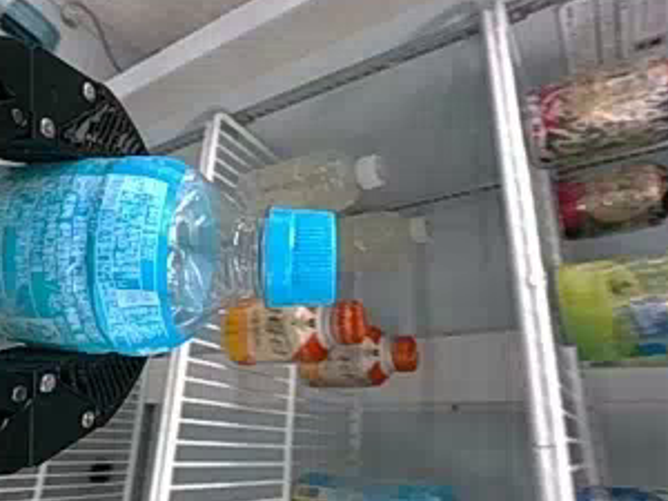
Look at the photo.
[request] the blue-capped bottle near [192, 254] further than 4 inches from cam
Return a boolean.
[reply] true
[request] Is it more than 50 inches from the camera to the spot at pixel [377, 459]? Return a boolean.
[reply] false
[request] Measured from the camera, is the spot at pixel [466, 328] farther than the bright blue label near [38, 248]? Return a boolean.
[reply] true
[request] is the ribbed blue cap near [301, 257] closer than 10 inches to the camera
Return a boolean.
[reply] true
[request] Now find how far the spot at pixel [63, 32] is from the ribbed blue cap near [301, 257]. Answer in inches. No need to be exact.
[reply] roughly 55 inches
